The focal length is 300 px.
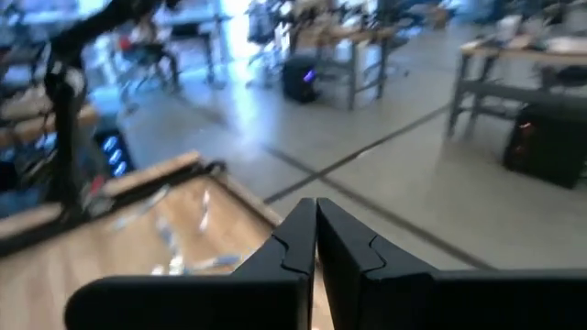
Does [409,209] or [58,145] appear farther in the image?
[409,209]

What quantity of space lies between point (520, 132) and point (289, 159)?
1792mm

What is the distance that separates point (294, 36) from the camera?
3.90 meters

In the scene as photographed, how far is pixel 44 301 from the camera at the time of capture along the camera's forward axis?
1.986 feet

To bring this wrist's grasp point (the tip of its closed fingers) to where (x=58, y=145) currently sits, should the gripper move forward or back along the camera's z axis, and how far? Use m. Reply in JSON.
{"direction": "forward", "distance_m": 0.597}

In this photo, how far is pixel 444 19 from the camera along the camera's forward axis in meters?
5.33

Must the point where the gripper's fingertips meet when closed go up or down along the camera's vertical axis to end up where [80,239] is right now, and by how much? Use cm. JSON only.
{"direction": "down", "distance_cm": 17.8}

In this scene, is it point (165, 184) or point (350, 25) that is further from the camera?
point (350, 25)

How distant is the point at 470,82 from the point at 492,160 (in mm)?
735

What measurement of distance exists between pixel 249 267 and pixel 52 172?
88.3 centimetres

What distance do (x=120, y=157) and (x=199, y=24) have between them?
298.0cm

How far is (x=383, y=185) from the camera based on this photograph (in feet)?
7.44

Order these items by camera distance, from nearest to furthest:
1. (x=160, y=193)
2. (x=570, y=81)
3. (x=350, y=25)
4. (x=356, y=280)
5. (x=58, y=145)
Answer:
(x=356, y=280) < (x=58, y=145) < (x=160, y=193) < (x=570, y=81) < (x=350, y=25)

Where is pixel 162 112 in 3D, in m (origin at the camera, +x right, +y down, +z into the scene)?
(-1.626, -0.633, 3.764)

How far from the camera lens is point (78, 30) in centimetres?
59.1

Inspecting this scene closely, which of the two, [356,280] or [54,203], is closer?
[356,280]

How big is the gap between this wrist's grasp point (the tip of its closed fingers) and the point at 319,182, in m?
2.23

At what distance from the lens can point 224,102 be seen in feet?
12.94

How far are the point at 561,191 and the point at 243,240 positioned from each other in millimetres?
2458

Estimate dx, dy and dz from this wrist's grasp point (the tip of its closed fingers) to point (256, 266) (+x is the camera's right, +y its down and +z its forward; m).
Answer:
(-0.018, 0.003, -0.048)

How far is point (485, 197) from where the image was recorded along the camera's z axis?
2.09 m

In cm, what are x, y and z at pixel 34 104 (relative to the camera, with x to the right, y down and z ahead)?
(-141.9, -32.1, 163.2)

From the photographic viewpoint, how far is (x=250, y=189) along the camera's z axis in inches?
90.29

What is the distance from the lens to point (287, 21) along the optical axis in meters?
4.09

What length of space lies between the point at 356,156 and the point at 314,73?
56.16 inches

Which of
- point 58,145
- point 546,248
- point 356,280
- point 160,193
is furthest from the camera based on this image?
point 546,248

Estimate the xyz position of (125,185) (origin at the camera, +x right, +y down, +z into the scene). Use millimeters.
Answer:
(-517, 72, 924)
